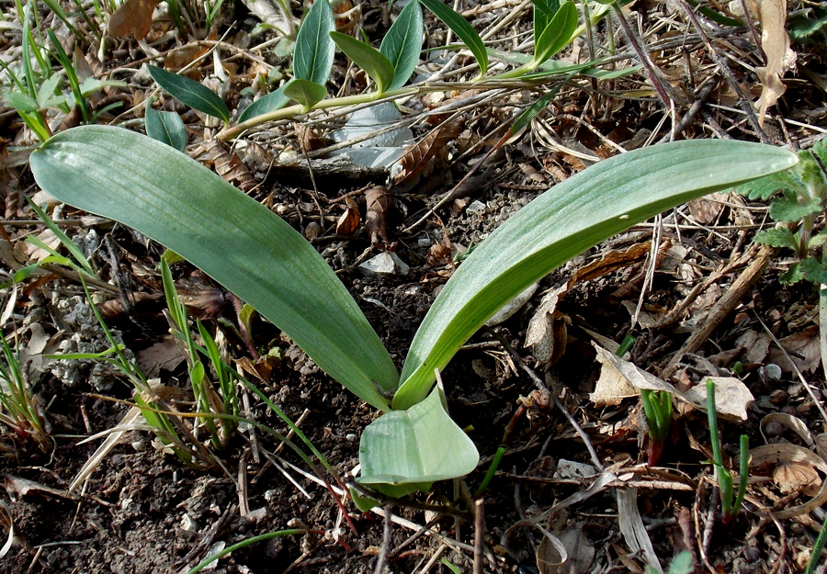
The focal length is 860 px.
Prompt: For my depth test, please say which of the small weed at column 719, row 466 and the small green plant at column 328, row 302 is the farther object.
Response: small green plant

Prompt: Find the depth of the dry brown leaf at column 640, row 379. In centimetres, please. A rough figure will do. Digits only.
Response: 27

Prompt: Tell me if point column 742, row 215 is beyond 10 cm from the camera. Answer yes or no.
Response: yes

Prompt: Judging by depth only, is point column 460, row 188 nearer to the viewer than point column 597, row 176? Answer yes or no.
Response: no

